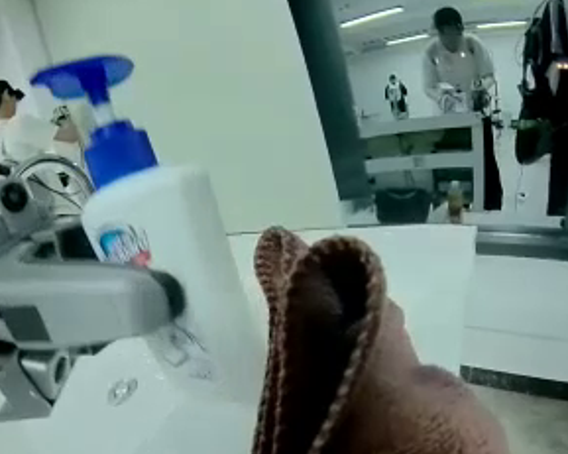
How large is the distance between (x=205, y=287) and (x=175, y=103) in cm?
139.4

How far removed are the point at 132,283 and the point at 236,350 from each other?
0.165ft

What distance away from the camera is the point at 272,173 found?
47.03 inches

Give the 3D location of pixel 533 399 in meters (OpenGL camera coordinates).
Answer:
(0.843, -0.521, -0.679)

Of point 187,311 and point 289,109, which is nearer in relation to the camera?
point 187,311

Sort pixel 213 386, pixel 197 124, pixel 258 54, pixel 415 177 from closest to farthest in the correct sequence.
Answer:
pixel 213 386 → pixel 258 54 → pixel 197 124 → pixel 415 177

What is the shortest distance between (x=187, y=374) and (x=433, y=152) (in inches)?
79.94

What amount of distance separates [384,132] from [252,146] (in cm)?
109.4

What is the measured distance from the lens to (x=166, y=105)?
52.61 inches

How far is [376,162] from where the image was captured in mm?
2014

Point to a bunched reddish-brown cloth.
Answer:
[337, 390]

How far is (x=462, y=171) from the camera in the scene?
1.74 m

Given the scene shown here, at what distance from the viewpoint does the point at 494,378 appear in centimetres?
76.4

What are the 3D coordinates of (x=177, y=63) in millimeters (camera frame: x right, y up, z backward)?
(-434, 693, -1208)

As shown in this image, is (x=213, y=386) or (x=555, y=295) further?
(x=555, y=295)

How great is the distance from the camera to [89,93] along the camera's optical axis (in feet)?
0.37

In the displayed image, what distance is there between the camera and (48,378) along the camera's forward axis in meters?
0.13

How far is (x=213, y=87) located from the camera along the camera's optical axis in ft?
3.84
